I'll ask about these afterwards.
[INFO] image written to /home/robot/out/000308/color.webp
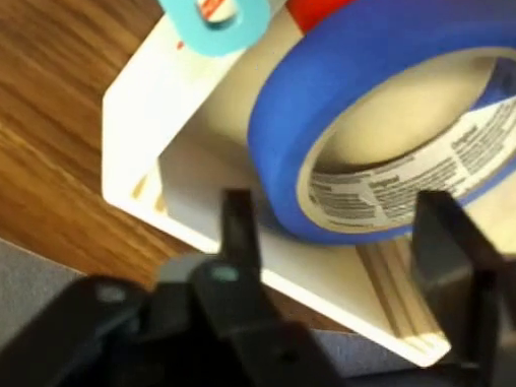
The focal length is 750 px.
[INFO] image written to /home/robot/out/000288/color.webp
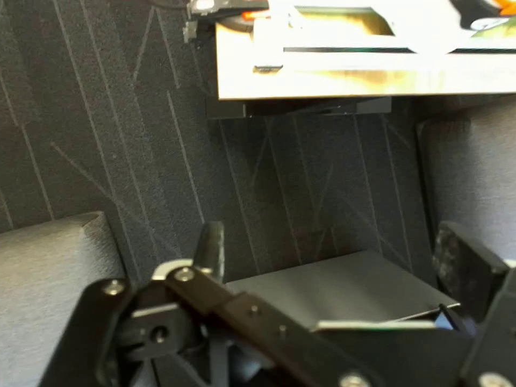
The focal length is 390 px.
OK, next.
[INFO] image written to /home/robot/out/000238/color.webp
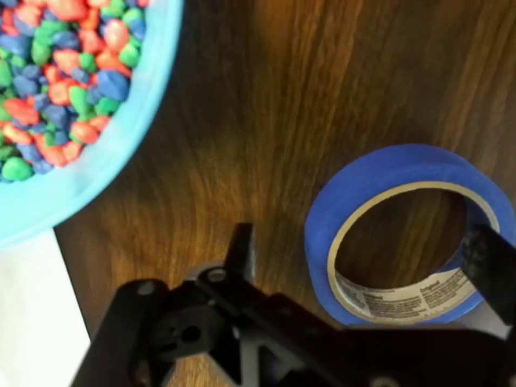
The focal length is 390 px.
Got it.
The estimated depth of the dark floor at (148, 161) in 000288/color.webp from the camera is 137.1 centimetres.
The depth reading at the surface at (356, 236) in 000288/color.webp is 152.8 centimetres.
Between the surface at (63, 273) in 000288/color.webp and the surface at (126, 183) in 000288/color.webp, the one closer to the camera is the surface at (63, 273) in 000288/color.webp.
